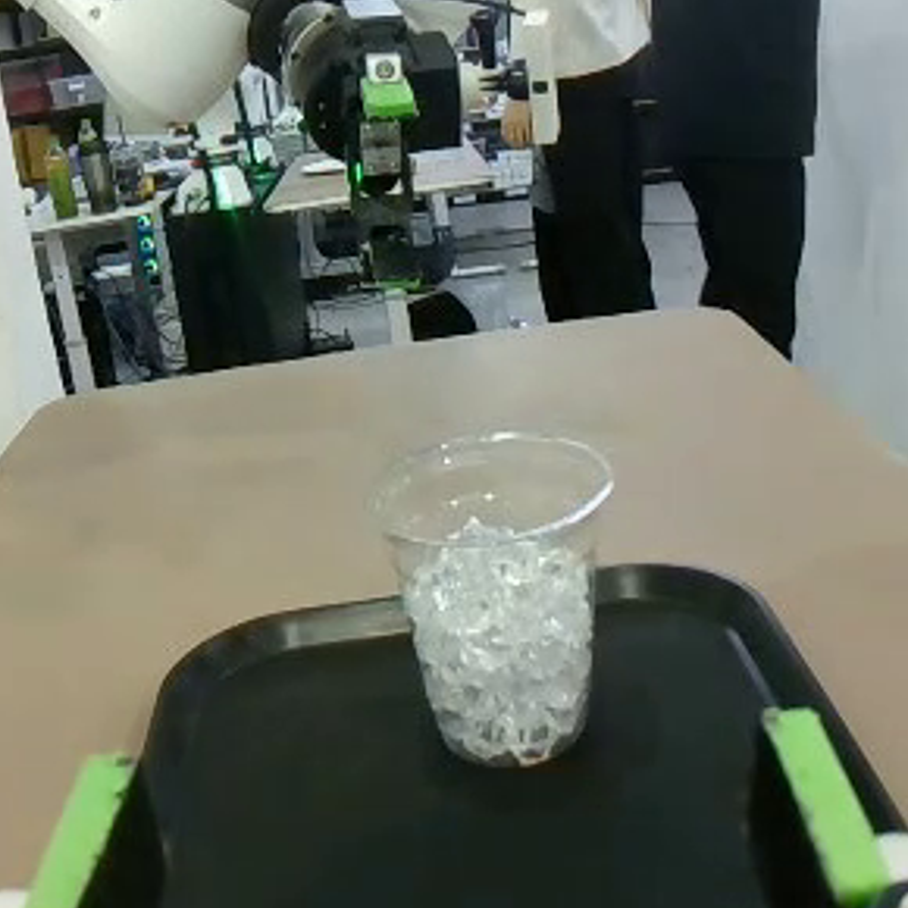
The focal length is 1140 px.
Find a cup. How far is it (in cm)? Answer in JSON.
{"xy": [499, 596], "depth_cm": 37.2}
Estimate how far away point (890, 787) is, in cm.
34.0
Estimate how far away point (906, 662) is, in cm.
40.1
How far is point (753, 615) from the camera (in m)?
0.441
